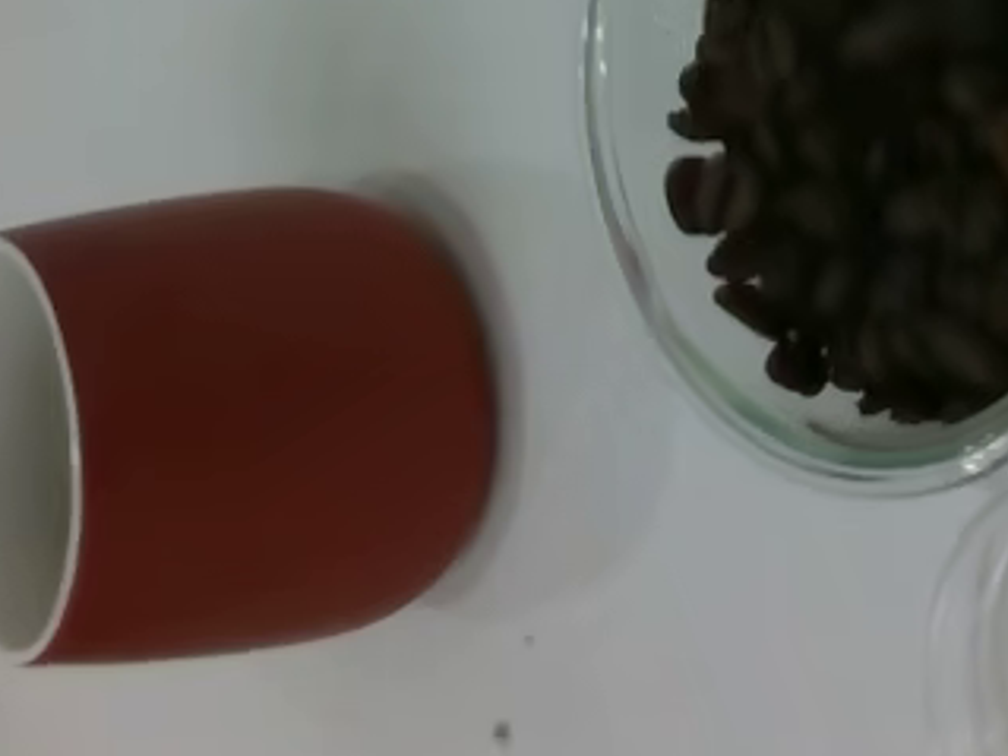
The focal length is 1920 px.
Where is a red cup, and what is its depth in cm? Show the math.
Position in the image: (216, 431)
Endpoints: (185, 201), (241, 647)
Size in pixels = sqrt((241 - 185)^2 + (647 - 201)^2) = 450 px
Real size: about 8.5 cm
Distance = focal length * real size / size in pixels = 1920 * 8.5 / 450 = 36.3 cm
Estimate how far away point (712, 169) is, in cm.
23.2
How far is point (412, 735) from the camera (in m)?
0.416
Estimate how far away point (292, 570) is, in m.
0.359
